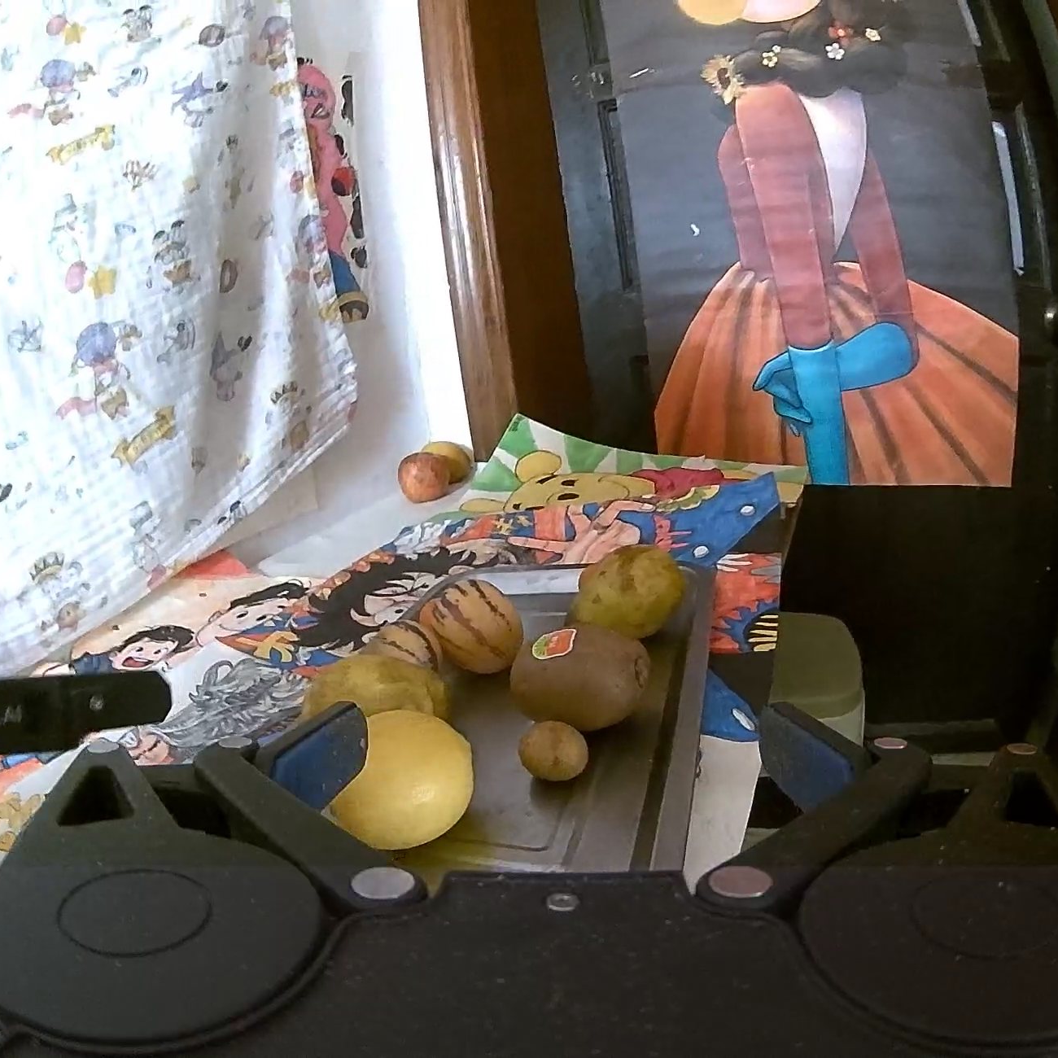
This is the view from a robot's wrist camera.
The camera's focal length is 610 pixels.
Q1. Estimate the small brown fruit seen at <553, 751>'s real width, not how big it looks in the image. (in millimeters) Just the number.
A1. 29

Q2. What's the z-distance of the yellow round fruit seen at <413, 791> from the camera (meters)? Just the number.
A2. 0.203

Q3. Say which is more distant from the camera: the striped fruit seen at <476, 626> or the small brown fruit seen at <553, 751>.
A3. striped fruit

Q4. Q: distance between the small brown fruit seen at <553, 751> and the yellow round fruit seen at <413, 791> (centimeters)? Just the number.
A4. 6.4

